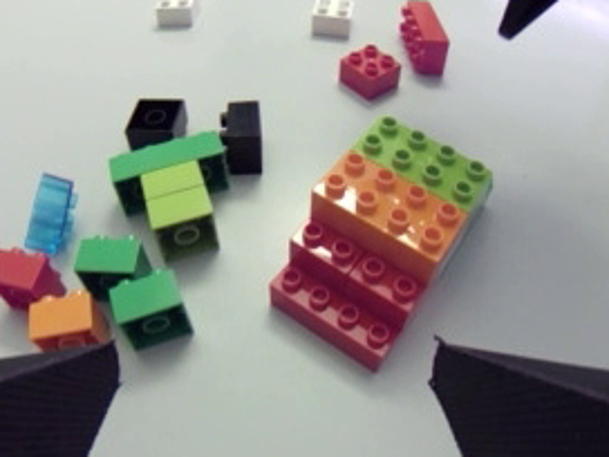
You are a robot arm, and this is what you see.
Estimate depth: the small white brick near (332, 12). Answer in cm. Approximately 38cm.
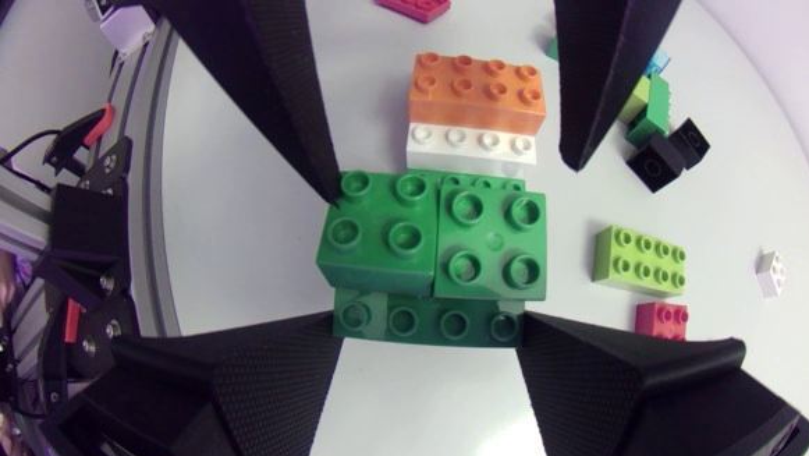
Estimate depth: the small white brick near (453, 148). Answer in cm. Approximately 14cm.
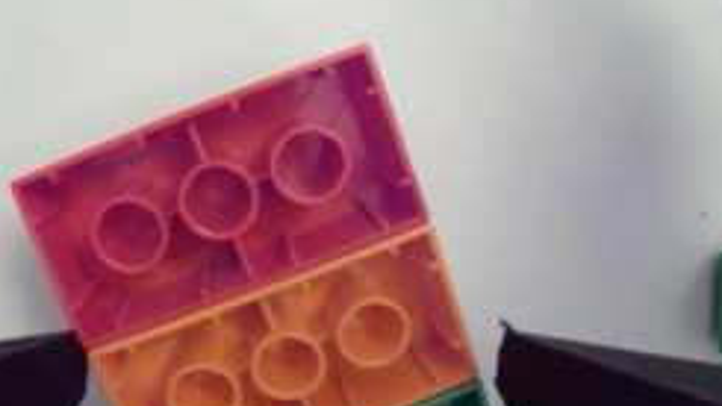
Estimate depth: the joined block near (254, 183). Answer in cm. Approximately 11cm.
